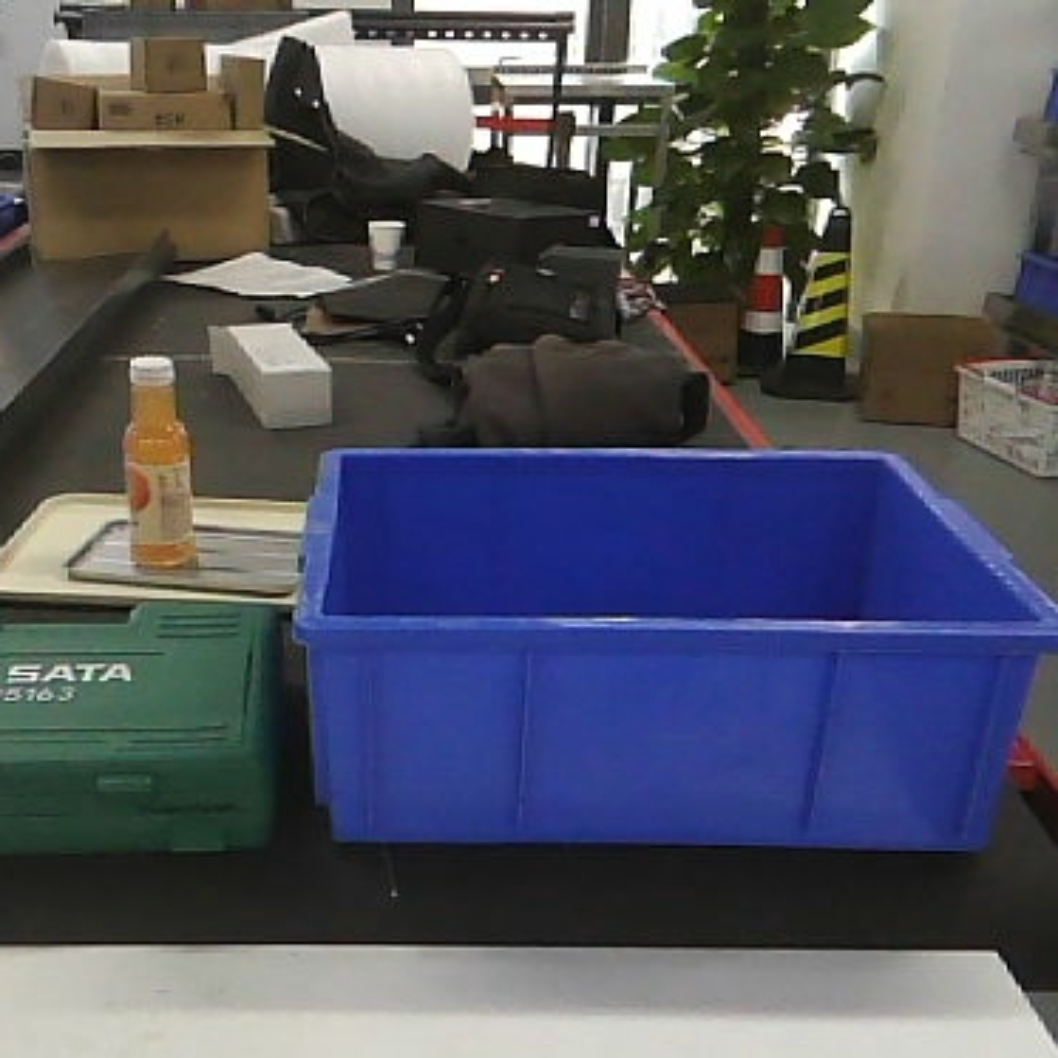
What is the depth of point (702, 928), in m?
0.917
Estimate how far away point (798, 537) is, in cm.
117.5
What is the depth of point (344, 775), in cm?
92.5
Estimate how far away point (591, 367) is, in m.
1.609
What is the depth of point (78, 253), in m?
2.693
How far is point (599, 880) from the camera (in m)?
0.931
